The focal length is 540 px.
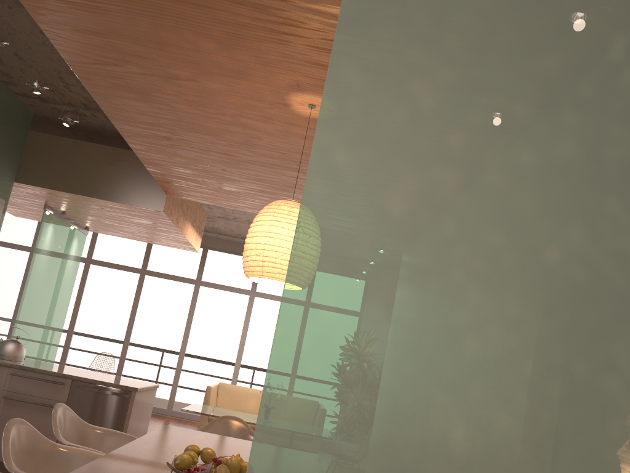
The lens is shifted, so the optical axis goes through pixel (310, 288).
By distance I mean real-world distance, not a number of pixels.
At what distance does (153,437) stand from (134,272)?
7.35m

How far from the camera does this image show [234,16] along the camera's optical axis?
2379 mm

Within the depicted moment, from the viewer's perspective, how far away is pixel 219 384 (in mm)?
8543

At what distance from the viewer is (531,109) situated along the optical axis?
20 centimetres

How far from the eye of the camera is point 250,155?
13.2ft

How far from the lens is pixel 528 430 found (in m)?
0.18

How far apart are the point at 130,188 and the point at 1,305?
18.8ft

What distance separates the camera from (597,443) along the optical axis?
0.18 meters

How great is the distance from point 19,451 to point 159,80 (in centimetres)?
210

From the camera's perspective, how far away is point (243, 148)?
12.8 feet

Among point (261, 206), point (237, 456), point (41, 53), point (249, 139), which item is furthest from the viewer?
point (261, 206)

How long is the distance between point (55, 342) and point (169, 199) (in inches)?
120

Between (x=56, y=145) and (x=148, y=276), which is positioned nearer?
(x=56, y=145)

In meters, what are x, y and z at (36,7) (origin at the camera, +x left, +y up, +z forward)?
(1.32, 1.35, 2.61)

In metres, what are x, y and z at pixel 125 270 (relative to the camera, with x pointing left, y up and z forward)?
(3.38, 0.34, 9.92)

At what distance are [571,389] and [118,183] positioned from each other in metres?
5.93

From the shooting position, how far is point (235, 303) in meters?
9.92

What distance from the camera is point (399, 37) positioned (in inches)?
7.9

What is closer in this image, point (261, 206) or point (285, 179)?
point (285, 179)

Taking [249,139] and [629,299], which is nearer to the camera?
[629,299]

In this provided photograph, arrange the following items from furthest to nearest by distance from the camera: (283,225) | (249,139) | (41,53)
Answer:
(41,53)
(249,139)
(283,225)

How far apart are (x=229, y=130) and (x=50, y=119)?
10.6ft

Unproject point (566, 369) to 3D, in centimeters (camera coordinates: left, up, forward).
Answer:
(-9, -3, 19)
